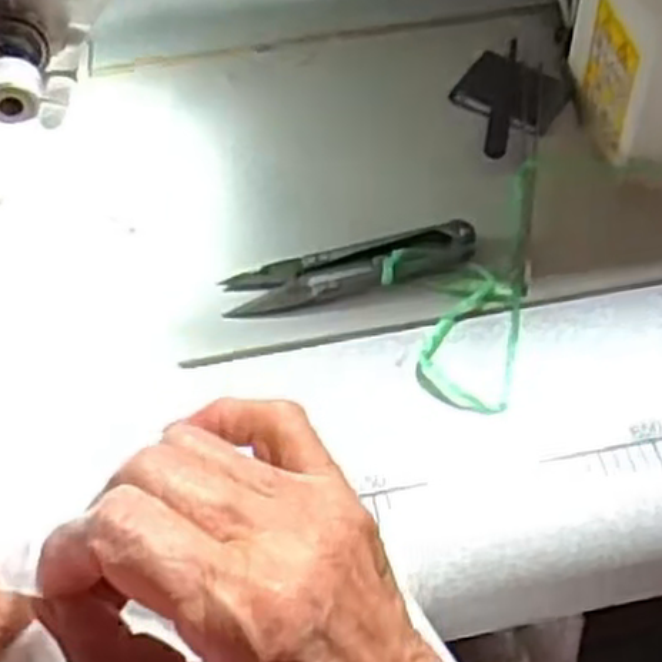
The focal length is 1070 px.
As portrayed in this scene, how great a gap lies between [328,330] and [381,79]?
0.473ft

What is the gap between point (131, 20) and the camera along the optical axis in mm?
514

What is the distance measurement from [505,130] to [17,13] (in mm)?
209

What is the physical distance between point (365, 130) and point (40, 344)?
0.577 ft

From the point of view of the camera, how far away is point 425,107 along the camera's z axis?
468 mm

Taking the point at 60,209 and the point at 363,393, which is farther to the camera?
the point at 60,209

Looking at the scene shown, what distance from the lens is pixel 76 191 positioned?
0.44 m

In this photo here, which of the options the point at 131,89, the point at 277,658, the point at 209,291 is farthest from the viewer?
the point at 131,89

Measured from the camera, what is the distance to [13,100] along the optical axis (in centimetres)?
30.3

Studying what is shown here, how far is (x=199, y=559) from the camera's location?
0.24m

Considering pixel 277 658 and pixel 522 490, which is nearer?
pixel 277 658

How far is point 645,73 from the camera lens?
0.40 m

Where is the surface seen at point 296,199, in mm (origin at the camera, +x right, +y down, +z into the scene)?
(-15, -56, 450)

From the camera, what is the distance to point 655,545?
35.5 centimetres

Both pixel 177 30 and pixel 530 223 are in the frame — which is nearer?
pixel 530 223

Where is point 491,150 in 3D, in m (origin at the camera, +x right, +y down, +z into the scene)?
(0.066, -0.074, 0.434)

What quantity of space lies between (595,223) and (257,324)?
141 mm

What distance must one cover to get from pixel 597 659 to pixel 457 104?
579 millimetres

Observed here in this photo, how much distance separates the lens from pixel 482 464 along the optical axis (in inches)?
14.23

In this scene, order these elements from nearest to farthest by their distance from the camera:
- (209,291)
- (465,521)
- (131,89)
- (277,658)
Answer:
(277,658), (465,521), (209,291), (131,89)

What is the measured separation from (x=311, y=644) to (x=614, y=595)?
15.7 cm

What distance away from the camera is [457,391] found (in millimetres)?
378

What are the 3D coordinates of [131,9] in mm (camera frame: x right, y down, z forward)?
(-96, -156, 516)
